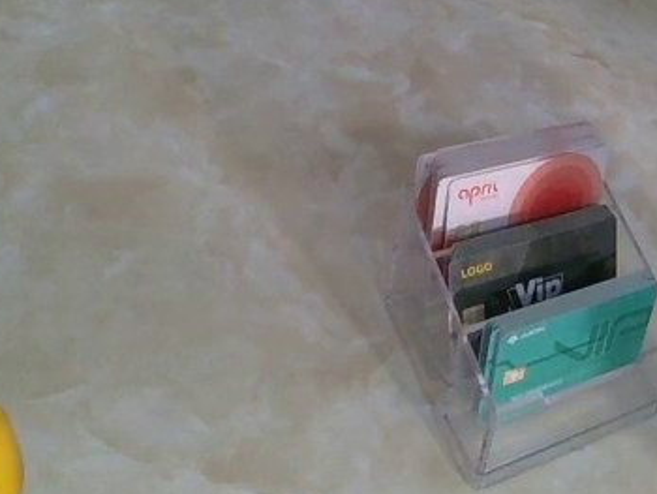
Seen from the camera, the point at (273,207) lies at a depth of 37.7 centimetres.
The point at (171,141) sits 38.9 centimetres from the camera.
The Euclidean distance from the point at (158,222) to the point at (398,218) measures 12.1 centimetres.
Measured in 3D, the distance from the point at (237,153) to the point at (171,141) is 3.4 centimetres.
In camera coordinates, the point at (237,153) has a depth of 39.2 centimetres.
Straight-line distance, the point at (500,124) to the point at (25,168): 26.3 centimetres.
